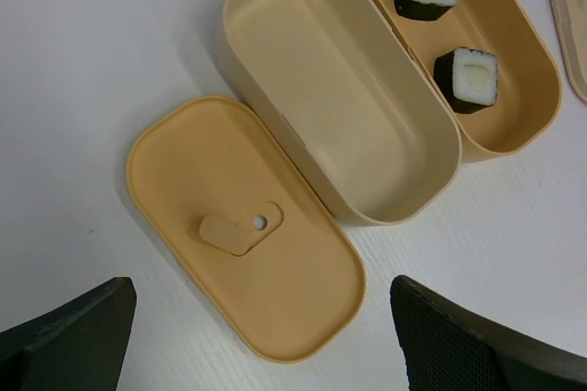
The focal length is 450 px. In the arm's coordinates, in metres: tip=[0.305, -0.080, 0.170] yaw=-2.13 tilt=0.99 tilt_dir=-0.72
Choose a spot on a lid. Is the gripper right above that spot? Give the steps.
Lid: at (212, 181)
Going straight down, the gripper lands at: (209, 281)
Offset right in the picture ≈ 0.002 m
Offset up in the picture ≈ 0.066 m
Picture right, in the arm's axes = (cos(yaw), sin(yaw)) = (cos(-2.13), sin(-2.13)) = (-0.531, -0.848)
Picture up, in the arm's axes = (-sin(yaw), cos(yaw)) = (0.848, -0.531)
Move = offset right × picture right + offset up × picture up = 0.002 × (-0.531, -0.848) + 0.066 × (0.848, -0.531) = (0.055, -0.037) m
Target = tip + move = (0.305, -0.080) + (0.055, -0.037) = (0.360, -0.117) m
Distance to move = √(0.055² + (-0.037)²) = 0.066 m
Lined up (within 0.02 m)? 0.066 ≥ 0.02, so no
